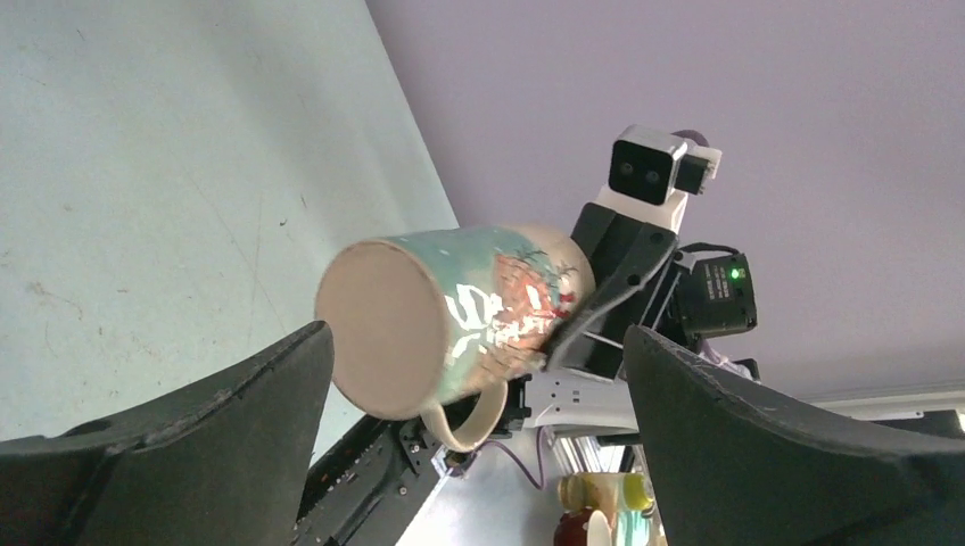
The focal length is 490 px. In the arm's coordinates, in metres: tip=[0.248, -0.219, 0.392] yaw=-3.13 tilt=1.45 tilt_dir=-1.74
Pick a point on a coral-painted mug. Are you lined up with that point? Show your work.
Coral-painted mug: at (444, 304)
Spot straight below the gripper: (32, 440)
Offset right in the picture: about 0.016 m
Offset up in the picture: about 0.023 m
Picture right, in the arm's axes = (cos(yaw), sin(yaw)) = (cos(-3.13), sin(-3.13)) = (-1.000, -0.012)
Picture up, in the arm's axes = (-sin(yaw), cos(yaw)) = (0.012, -1.000)
Move = offset right * picture right + offset up * picture up = 0.016 * (-1.000, -0.012) + 0.023 * (0.012, -1.000) = (-0.016, -0.023) m
Goal = tip + move = (0.248, -0.219) + (-0.016, -0.023) = (0.232, -0.242) m
Length of the move = sqrt((-0.016)^2 + (-0.023)^2) = 0.028 m
Lined up (within 0.02 m)? 0.028 >= 0.02, so no
